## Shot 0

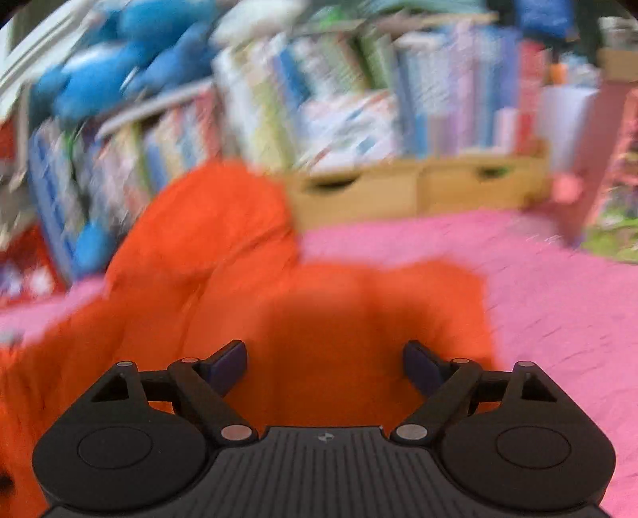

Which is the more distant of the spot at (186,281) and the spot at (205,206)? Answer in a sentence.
The spot at (205,206) is farther.
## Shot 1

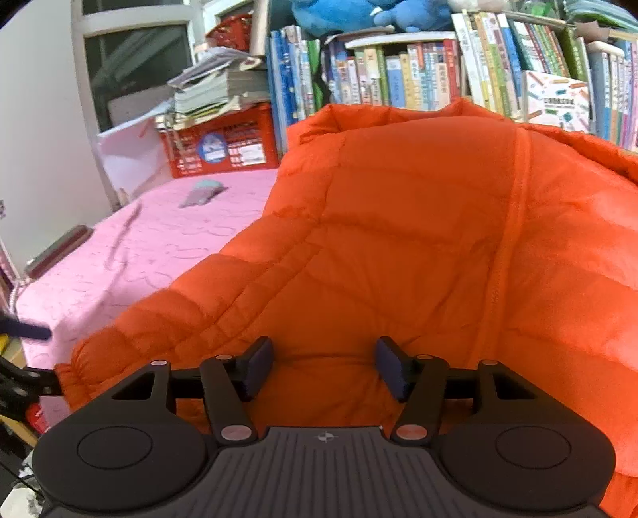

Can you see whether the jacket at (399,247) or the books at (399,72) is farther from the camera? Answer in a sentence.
The books are deeper.
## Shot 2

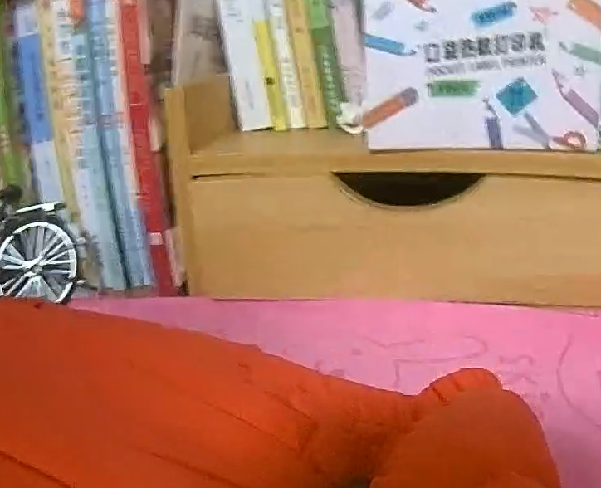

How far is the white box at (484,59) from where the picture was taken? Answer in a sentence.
The depth is 11 in.
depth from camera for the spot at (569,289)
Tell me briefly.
Close to 12 in.
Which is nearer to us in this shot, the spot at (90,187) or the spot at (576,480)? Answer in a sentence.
Pretty sure it's the spot at (576,480).
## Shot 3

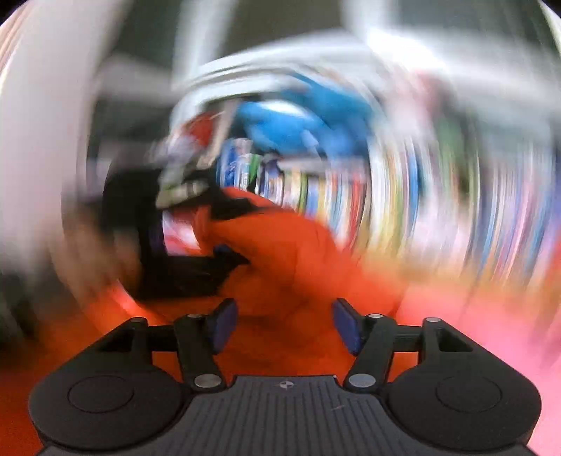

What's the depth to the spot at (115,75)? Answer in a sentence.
It's about 23 in away.
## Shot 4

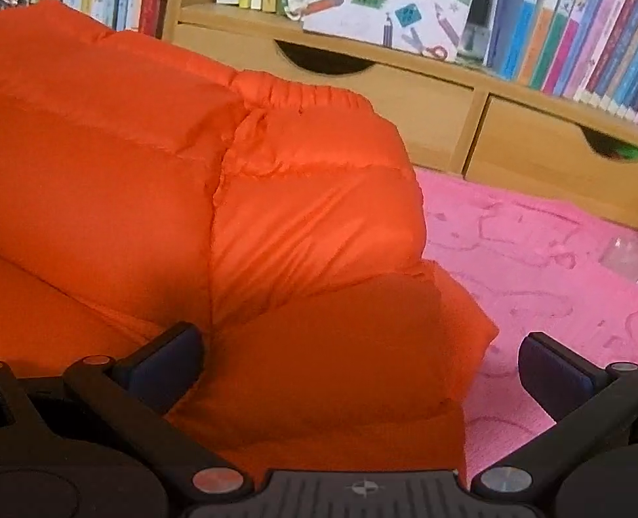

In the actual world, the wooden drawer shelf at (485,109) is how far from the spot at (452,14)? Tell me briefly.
Around 3 in, point to point.
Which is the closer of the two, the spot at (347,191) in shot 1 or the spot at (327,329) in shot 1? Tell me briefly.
the spot at (327,329) in shot 1
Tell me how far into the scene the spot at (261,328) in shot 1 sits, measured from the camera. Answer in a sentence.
It's 7 in away.
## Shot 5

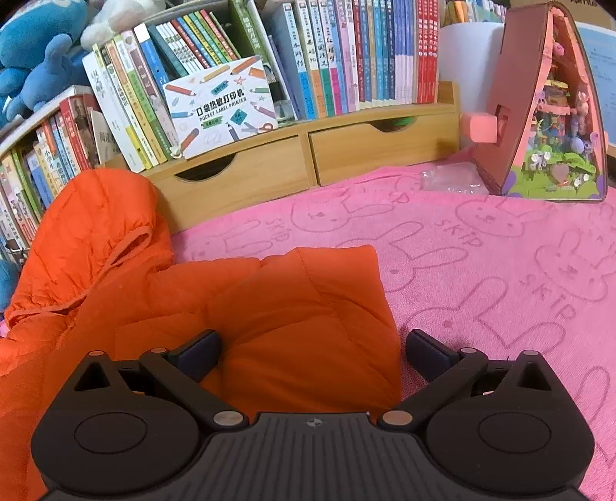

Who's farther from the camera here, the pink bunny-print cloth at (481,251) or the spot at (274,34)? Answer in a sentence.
The spot at (274,34) lies farther out.
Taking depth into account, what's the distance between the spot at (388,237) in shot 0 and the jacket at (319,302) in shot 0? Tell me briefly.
Close to 7 in.
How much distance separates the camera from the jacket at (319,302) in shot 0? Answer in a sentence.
Its depth is about 8 in.
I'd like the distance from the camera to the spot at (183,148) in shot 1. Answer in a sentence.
The camera is 25 in from the spot at (183,148) in shot 1.
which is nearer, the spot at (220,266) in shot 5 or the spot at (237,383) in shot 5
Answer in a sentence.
I'd say the spot at (237,383) in shot 5.
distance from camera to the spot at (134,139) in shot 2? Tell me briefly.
Maybe 13 in.
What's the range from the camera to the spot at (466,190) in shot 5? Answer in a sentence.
It's 11 in away.
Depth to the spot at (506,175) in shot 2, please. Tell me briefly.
Roughly 11 in.
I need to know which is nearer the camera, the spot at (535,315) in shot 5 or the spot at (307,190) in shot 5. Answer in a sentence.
The spot at (535,315) in shot 5 sits closer.
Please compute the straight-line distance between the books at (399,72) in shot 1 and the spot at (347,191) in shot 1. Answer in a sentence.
That's roughly 15 in.
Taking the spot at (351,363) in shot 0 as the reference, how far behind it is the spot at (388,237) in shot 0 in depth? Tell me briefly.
8 in behind.
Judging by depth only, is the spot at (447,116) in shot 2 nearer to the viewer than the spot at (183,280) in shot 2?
yep
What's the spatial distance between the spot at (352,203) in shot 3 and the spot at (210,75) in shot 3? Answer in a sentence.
It's about 29 in.
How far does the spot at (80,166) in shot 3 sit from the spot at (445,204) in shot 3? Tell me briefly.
~37 in
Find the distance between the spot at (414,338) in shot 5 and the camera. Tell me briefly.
Approximately 5 in.
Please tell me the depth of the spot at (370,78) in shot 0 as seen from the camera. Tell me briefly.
Roughly 14 in.
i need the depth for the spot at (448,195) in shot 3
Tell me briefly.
About 18 in.
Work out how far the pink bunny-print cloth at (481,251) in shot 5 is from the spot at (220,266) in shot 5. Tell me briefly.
Somewhere around 8 in.
